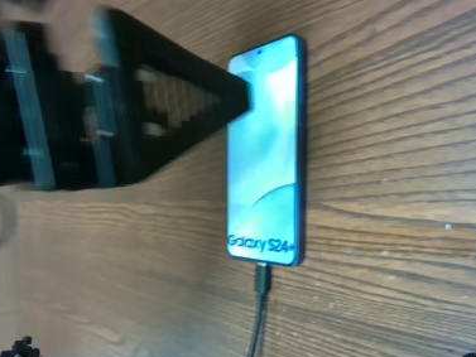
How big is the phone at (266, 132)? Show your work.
Real size: about 15.5 cm
Edges: (265, 261), (267, 43)
Size in the image = sqrt((267 - 265)^2 + (261 - 43)^2) = 218 px
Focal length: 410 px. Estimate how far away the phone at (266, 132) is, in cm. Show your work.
Distance from the camera = focal length * real size / size in the image = 410 * 15.5 / 218 = 29.2 cm
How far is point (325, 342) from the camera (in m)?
0.27
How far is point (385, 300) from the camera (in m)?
0.24
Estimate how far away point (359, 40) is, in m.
0.25
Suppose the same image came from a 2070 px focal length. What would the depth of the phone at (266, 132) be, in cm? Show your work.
Distance from the camera = focal length * real size / size in the image = 2070 * 15.5 / 218 = 147.2 cm
